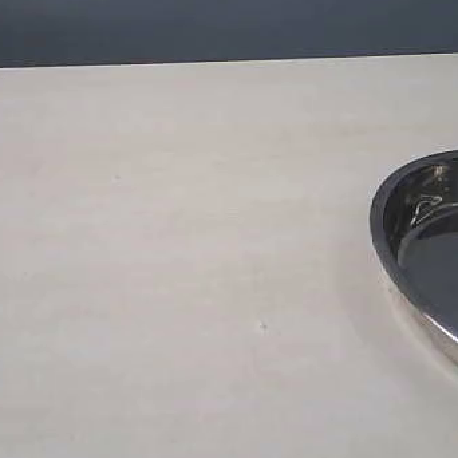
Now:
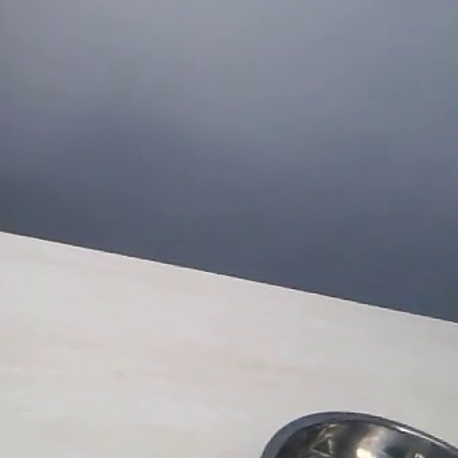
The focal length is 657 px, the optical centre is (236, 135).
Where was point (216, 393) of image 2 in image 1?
[316, 163]
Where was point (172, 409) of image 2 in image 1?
[275, 185]
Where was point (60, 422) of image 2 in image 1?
[171, 217]
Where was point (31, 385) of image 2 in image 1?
[135, 191]
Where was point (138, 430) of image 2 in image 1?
[247, 209]
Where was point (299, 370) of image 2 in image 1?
[396, 127]
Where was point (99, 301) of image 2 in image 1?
[182, 107]
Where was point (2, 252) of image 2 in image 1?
[76, 84]
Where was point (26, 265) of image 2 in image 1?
[103, 91]
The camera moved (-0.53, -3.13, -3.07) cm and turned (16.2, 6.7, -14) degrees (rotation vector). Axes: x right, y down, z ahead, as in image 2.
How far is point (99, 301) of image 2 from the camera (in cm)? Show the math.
In image 1: (182, 107)
Lens distortion: small
Without the rotation = (182, 107) rotated by (-16.2, -6.7, 14) degrees = (87, 273)
Disparity in y = 273 - 301 = -28 px
Pixels from centre = 273 - 135 = 138 px
Depth = (focal length × move down - pixels from centre × move ahead) / disparity = (657 × (-3.13) - 138 × (-3.07)) / (-28) = (-2056.41 - (-423.66)) / (-28) = -1632.75 / (-28) = 58.3 cm
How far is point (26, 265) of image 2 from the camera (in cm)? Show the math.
In image 1: (103, 91)
Lens distortion: small
Without the rotation = (103, 91) rotated by (-16.2, -6.7, 14) degrees = (11, 236)
Disparity in y = 236 - 265 = -29 px
Pixels from centre = 236 - 135 = 101 px
Depth = (focal length × move down - pixels from centre × move ahead) / disparity = (657 × (-3.13) - 101 × (-3.07)) / (-29) = (-2056.41 - (-310.07)) / (-29) = -1746.34 / (-29) = 60.2 cm
